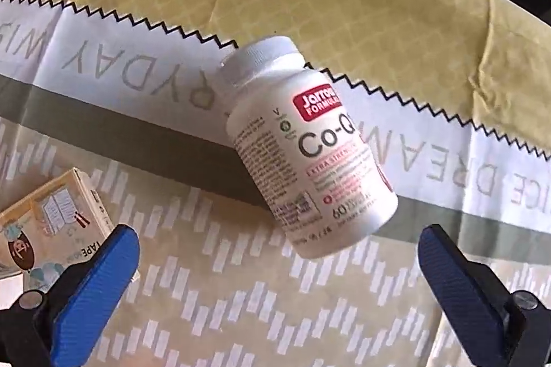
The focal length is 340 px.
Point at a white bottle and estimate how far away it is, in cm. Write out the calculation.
Pixel: (297, 142)
Edge pixels: (243, 48), (356, 242)
Size in pixels = √((356 - 243)² + (242 - 48)²) = 225 px
Actual size ≈ 8.2 cm
Depth = focal length × actual size / size in pixels = 340 × 8.2 / 225 = 12.4 cm
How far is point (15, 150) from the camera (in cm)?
14.2
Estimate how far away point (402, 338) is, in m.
0.150
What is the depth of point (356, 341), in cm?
14.8
